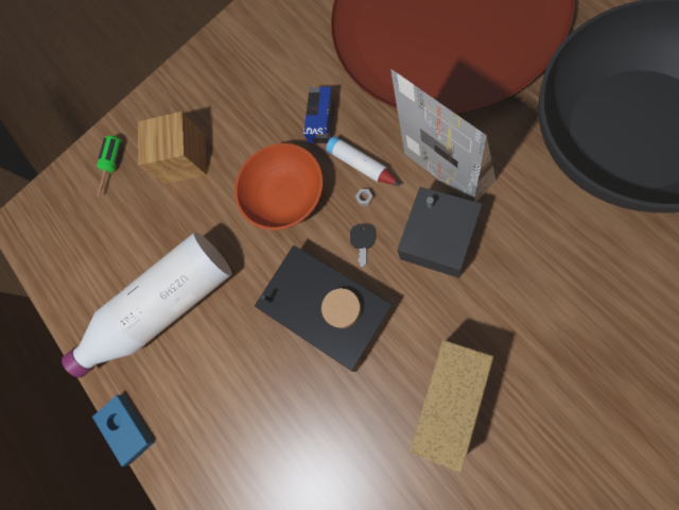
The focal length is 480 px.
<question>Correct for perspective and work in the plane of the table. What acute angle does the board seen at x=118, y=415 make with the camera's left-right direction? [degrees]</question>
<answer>About 49 degrees</answer>
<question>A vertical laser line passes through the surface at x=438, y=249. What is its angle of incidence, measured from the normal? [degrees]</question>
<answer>About 0 degrees</answer>
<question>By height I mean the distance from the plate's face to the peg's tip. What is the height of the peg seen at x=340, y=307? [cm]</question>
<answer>About 1.0 centimetres</answer>
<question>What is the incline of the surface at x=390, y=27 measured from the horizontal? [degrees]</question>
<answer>About 0 degrees</answer>
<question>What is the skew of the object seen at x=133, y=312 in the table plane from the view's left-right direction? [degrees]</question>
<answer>About 37 degrees</answer>
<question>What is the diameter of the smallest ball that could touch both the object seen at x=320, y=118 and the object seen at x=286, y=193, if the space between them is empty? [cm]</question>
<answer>About 1.8 centimetres</answer>
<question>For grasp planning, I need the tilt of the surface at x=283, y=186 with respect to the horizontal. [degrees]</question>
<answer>About 0 degrees</answer>
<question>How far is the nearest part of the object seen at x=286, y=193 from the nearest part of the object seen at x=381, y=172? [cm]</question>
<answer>About 2.3 centimetres</answer>
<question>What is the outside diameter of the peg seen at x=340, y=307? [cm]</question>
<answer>About 3.7 centimetres</answer>
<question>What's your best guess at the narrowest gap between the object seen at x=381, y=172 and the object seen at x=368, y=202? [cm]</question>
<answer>About 1.2 centimetres</answer>
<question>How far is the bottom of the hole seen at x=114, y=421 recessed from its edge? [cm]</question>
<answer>About 1.0 centimetres</answer>
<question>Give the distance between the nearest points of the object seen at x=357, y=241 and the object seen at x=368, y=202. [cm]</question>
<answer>About 2.1 centimetres</answer>
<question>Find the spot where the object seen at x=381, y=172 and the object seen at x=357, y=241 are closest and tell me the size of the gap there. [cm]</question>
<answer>About 4.6 centimetres</answer>
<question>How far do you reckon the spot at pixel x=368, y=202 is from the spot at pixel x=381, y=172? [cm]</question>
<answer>About 3.4 centimetres</answer>
